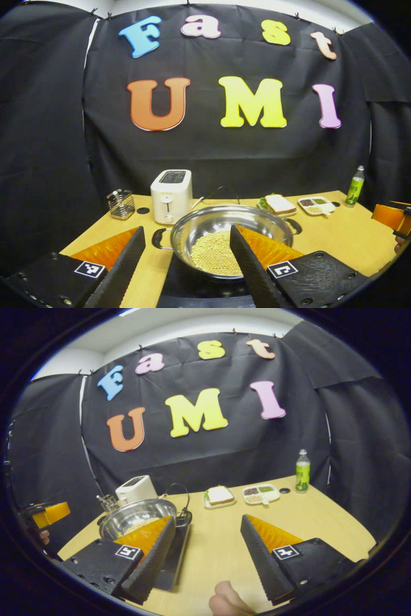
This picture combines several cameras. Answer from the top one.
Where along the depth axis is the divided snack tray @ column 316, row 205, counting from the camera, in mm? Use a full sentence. The distance between the lens and the divided snack tray @ column 316, row 205 is 524mm.
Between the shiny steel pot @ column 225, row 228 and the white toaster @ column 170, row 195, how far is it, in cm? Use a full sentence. The 3D distance between the white toaster @ column 170, row 195 and the shiny steel pot @ column 225, row 228 comes to 18.8cm.
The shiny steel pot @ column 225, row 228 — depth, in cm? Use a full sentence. The camera sees the shiny steel pot @ column 225, row 228 at a depth of 39.8cm.
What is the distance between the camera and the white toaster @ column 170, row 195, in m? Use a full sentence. The distance between the lens and the white toaster @ column 170, row 195 is 0.469m.
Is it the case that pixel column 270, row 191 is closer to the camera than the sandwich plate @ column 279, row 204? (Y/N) N.
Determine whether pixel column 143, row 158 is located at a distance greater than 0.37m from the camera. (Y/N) Y.
